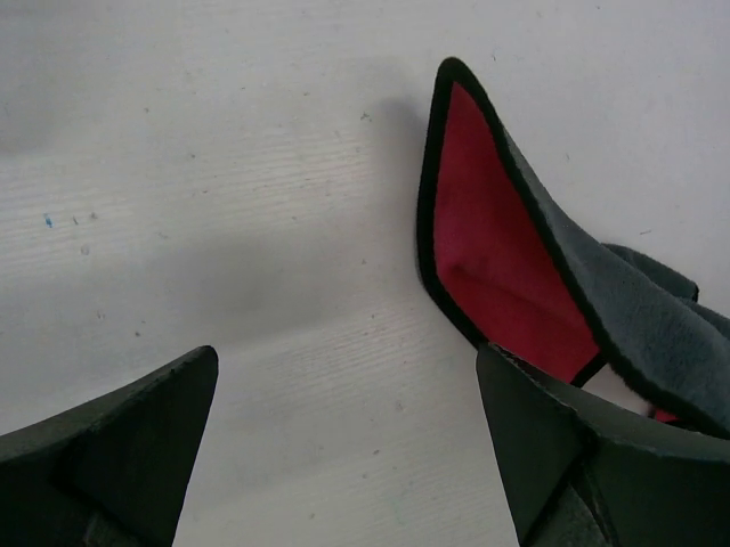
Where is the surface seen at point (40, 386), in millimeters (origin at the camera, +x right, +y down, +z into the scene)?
(-154, 51, 204)

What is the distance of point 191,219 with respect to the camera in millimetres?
215

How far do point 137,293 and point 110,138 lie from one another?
0.07 metres

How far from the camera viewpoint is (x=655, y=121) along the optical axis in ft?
0.96

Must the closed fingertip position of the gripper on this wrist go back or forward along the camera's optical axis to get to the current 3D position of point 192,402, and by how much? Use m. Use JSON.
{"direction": "back", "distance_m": 0.023}

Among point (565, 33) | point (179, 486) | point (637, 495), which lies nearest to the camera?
point (637, 495)

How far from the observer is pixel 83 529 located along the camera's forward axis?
3.03 inches

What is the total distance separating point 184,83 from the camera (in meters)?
0.21

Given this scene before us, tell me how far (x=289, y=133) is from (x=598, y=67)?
0.20 m

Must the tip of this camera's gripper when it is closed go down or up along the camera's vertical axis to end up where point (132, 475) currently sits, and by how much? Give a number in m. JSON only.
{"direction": "down", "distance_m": 0.018}

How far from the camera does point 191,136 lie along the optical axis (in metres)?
0.21

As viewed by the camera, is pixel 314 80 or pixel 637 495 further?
pixel 314 80

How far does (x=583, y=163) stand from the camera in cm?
28.0

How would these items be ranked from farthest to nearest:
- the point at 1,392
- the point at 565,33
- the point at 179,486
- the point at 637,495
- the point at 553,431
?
the point at 565,33, the point at 1,392, the point at 179,486, the point at 553,431, the point at 637,495

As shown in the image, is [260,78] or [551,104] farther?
[551,104]

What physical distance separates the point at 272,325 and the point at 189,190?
0.256 feet

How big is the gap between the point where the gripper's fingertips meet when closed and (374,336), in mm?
102

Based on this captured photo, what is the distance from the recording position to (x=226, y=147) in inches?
8.51

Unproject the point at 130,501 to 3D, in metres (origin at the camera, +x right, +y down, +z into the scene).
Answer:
(-0.051, 0.047, 0.092)

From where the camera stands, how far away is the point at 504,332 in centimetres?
27.1

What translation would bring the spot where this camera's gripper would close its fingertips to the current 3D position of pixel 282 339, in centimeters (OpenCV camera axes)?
(-3.9, 0.8, 8.6)

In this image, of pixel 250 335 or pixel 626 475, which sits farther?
pixel 250 335

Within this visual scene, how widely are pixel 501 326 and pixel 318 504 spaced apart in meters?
0.15

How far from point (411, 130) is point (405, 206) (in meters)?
0.04

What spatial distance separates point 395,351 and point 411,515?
0.10 metres

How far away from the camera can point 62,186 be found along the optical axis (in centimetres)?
19.8

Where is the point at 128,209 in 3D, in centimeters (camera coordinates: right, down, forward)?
(-11.4, -3.2, 20.6)
